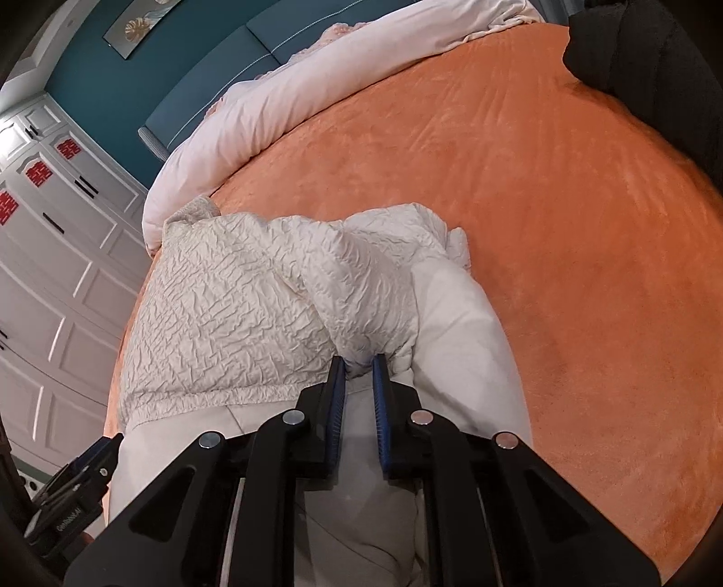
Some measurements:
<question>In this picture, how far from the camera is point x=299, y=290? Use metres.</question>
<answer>0.136 metres</answer>
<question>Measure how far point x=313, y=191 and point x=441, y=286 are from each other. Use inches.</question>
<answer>10.7 inches</answer>
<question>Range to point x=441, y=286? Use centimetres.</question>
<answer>12.9 centimetres</answer>
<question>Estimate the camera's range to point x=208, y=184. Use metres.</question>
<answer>0.754 metres</answer>
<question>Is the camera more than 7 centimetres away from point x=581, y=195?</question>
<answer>yes</answer>
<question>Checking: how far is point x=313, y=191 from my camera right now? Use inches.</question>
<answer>13.6 inches</answer>
